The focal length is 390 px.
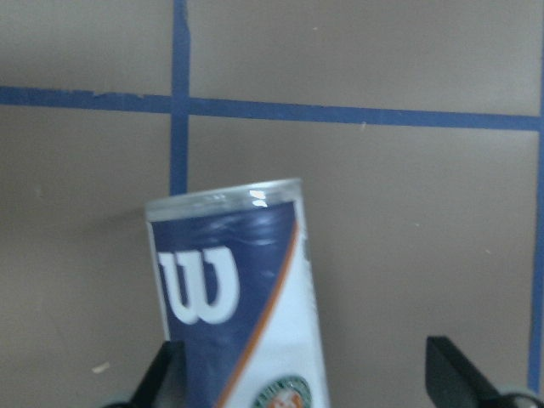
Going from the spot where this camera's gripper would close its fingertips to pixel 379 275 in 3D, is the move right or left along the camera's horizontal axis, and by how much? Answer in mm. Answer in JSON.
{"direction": "right", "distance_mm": 53}

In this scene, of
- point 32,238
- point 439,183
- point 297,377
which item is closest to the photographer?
point 297,377

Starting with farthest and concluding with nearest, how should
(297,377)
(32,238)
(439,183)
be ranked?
(439,183) > (32,238) > (297,377)

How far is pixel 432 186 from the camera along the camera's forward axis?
24.6 cm

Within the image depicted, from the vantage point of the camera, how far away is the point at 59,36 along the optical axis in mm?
215

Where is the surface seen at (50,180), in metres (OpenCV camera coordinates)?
(-0.125, -0.011, 0.216)

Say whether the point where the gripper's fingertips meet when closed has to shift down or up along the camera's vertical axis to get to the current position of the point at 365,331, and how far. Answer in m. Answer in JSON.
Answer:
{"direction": "down", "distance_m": 0.021}

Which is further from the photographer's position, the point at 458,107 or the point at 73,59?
the point at 458,107

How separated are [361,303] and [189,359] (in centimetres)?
11.6

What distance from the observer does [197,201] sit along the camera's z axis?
17.4cm

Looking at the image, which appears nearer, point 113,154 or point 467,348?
point 113,154

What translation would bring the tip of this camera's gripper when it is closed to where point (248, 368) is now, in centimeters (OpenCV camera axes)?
(-2.3, 1.2, 0.9)

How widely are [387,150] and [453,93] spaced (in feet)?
0.185

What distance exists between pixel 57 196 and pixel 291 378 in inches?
6.18

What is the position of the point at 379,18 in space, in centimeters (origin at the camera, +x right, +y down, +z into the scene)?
(6.2, -11.1, 23.9)

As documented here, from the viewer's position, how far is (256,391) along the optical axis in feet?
0.555

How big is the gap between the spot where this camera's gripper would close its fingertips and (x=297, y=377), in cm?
2.6

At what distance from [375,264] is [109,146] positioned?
6.74 inches

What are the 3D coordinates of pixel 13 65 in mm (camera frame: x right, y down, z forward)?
(-144, -74, 212)

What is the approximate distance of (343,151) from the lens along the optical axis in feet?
0.782

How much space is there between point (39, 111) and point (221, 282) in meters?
0.143

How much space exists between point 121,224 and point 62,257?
36 millimetres

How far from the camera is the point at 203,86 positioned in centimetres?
22.6

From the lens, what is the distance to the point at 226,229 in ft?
0.551

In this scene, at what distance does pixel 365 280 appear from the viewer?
0.243 m

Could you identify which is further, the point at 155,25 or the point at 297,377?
the point at 155,25

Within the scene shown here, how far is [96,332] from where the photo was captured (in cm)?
22.1
